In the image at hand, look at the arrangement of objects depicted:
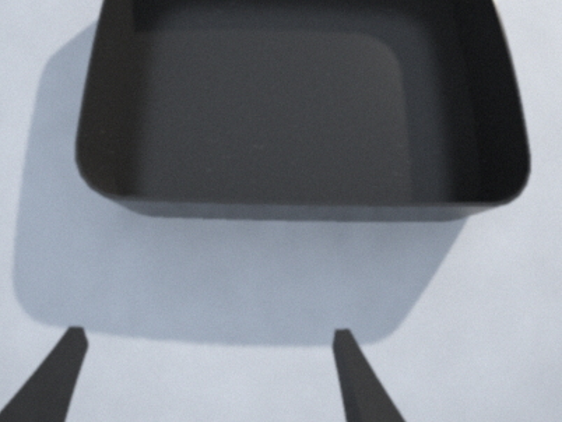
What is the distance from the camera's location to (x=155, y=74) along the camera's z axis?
10.42 inches

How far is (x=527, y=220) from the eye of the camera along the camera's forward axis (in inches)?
10.44

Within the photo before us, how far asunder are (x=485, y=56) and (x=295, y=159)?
15.2 cm

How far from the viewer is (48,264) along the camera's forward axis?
245 mm

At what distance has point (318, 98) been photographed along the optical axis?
26.7 centimetres

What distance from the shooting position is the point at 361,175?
261 millimetres

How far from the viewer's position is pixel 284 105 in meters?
0.27

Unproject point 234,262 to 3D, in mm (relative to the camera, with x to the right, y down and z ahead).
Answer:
(-29, 32, 252)

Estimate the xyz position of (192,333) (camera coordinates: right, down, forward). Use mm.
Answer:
(-54, 77, 244)

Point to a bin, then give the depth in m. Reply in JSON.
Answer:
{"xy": [301, 73], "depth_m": 0.269}

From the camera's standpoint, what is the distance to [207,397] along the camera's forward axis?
23.8cm

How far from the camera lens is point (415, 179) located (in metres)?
0.26
